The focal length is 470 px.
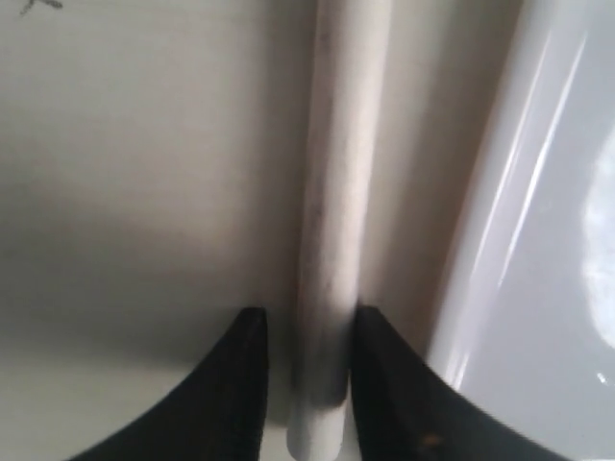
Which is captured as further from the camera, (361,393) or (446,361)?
(446,361)

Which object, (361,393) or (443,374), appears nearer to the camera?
(361,393)

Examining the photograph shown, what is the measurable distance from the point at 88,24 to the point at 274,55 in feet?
0.13

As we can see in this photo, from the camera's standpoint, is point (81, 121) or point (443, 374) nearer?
point (81, 121)

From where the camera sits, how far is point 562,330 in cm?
13.3

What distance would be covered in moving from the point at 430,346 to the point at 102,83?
10.2 centimetres

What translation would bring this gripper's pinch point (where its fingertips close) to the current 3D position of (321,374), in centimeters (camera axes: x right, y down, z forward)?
(0.2, 0.5, -0.7)

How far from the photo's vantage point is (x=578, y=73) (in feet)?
0.37

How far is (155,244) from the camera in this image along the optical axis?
11.5 cm

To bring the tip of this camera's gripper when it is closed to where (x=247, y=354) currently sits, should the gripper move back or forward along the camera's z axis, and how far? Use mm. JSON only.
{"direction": "back", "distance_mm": 29}

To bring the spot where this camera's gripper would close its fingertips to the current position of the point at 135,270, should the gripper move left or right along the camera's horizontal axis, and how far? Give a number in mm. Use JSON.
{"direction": "left", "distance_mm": 43}

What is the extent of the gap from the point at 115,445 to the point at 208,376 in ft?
0.07

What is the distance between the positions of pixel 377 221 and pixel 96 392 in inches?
3.38

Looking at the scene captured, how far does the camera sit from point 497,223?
118 mm

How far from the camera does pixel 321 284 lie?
0.11m

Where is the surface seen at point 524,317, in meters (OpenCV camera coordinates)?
(0.059, 0.029, 0.130)

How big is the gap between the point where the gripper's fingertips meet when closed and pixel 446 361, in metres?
0.04

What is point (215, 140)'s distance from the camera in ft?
0.36

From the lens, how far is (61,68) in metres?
0.10

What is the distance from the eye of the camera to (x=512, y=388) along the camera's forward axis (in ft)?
0.45

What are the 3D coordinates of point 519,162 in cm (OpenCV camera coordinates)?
(5.1, -1.2, 11.5)

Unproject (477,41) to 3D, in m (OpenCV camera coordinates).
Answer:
(0.038, -0.038, 0.107)

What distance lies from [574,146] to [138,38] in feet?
0.34

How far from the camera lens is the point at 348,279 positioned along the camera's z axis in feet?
0.35

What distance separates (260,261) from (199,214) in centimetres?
1.9
